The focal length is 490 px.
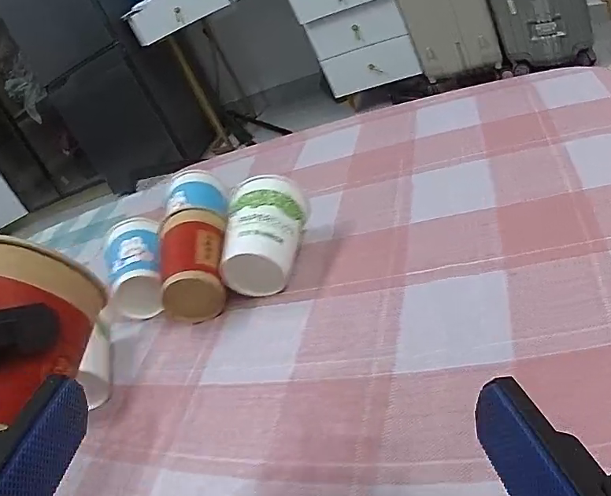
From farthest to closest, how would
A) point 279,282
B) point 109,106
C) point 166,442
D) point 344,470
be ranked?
point 109,106 → point 279,282 → point 166,442 → point 344,470

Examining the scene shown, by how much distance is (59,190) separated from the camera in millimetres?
2672

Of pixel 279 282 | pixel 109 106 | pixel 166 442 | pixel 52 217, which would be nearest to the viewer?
pixel 166 442

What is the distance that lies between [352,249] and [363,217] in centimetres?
4.4

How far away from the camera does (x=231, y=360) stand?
1.202 feet

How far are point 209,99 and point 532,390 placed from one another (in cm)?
223.8

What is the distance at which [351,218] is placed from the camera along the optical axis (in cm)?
45.5

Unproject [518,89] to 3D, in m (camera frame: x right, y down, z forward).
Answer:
(0.261, -0.192, 0.525)

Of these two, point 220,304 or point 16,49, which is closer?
point 220,304

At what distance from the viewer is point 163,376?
381 millimetres

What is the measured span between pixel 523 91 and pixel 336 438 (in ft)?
1.490

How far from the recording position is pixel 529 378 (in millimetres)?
250

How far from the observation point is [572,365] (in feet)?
0.793

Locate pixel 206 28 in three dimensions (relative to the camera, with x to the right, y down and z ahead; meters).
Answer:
(-0.474, -1.077, 2.157)

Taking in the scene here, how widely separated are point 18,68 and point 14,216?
1.116 metres

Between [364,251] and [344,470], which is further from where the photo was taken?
[364,251]

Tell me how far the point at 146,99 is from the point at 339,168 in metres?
1.726

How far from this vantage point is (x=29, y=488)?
7.5 centimetres

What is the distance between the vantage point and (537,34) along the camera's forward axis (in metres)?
1.437

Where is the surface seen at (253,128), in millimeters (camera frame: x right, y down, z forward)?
(-248, -574, 2264)

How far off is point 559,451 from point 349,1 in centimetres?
176.5

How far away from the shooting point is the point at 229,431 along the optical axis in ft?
1.017
